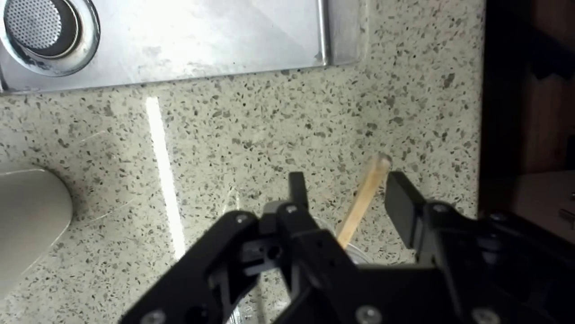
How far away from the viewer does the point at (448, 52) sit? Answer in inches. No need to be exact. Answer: 9 in.
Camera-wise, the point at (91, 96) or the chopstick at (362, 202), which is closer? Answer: The chopstick at (362, 202).
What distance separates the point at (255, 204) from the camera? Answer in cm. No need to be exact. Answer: 26 cm.
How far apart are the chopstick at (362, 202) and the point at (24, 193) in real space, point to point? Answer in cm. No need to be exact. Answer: 21 cm.
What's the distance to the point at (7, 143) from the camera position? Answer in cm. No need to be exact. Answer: 24 cm.
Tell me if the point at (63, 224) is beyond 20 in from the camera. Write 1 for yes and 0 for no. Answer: 0
